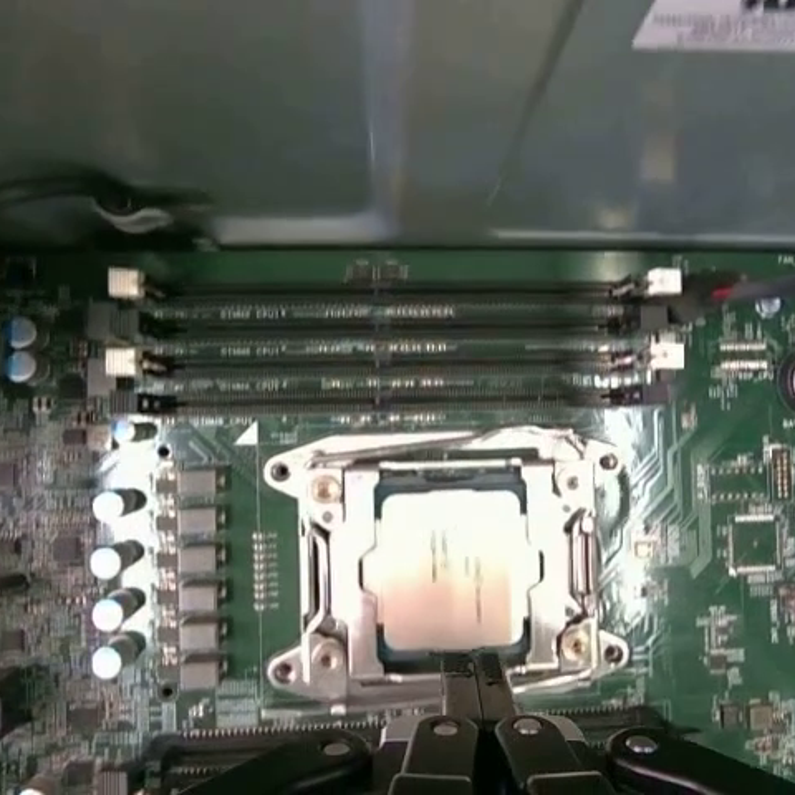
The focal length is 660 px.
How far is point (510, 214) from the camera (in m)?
0.171
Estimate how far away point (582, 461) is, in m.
0.188
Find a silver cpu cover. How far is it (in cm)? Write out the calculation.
Pixel: (451, 542)
Opposite edges: (302, 572), (597, 558)
Size in the image = √((597 - 302)² + (572 - 558)²) = 295 px
Actual size ≈ 8.2 cm
Depth = focal length · actual size / size in the image = 660 · 8.2 / 295 = 18.3 cm
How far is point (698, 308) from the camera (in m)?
0.175
